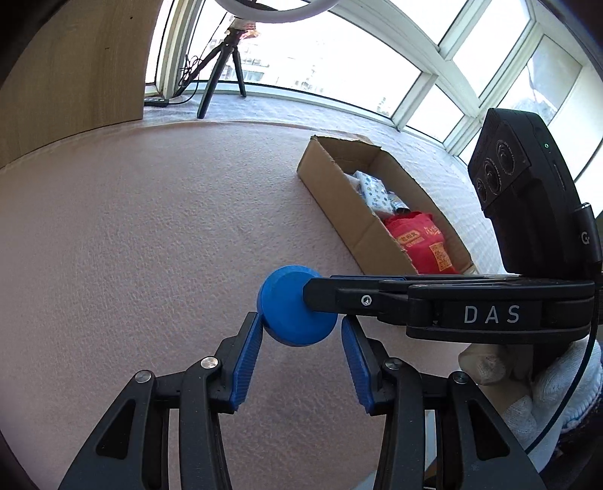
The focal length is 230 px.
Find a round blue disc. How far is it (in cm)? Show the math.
Location: (290, 322)
Opposite edges: (278, 269), (311, 344)
Span in the image = √((311 − 278)² + (344 − 269)²) = 82 px
Physical span ≈ 4.6 cm
Distance from the camera = focal length × physical span ÷ span in the image = 230 × 4.6 ÷ 82 = 12.9 cm
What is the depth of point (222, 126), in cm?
34.2
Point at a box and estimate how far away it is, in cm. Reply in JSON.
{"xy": [327, 159], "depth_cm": 26.5}
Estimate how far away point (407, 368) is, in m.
0.071
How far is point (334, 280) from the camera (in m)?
0.114
